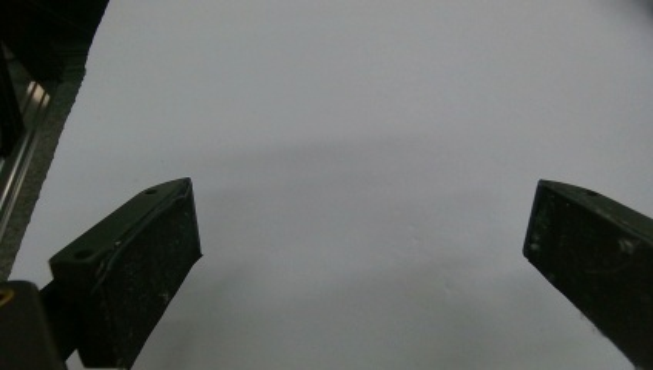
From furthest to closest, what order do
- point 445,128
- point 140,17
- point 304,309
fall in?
point 140,17 → point 445,128 → point 304,309

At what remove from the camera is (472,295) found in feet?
0.392

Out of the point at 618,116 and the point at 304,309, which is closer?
the point at 304,309

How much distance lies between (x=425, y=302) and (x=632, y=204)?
102 mm

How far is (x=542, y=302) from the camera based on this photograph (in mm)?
118

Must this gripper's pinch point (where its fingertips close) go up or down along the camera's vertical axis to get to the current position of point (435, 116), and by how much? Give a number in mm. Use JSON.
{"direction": "up", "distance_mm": 36}

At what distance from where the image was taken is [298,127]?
160mm

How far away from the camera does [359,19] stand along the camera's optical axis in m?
0.209

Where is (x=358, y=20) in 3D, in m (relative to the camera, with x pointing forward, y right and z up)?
(0.207, 0.019, 0.102)

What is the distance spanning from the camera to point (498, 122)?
16.4 centimetres

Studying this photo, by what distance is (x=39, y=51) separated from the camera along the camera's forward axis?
3.741 feet

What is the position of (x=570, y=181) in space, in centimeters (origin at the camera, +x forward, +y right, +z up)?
(14.6, 10.7, 0.2)

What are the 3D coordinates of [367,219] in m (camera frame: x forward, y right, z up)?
(0.135, 0.016, -0.014)

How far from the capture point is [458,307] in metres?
0.117

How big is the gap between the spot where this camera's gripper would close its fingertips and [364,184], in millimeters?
33

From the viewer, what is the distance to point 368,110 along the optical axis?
0.548ft

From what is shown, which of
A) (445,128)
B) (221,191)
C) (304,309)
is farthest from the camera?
(445,128)

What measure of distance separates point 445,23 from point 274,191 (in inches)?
6.15

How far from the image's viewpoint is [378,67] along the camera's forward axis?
0.606 feet

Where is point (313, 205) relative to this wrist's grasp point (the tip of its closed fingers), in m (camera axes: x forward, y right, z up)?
(0.026, -0.015, -0.006)

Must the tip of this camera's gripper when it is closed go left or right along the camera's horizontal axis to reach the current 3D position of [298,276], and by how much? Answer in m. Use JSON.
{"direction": "left", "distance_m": 0.020}

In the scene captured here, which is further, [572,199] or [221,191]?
[221,191]

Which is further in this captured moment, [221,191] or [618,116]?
[618,116]

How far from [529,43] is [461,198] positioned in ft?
0.409

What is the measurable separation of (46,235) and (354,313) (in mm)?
122

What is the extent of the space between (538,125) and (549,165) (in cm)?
2.5

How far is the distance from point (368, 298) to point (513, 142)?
0.102 m
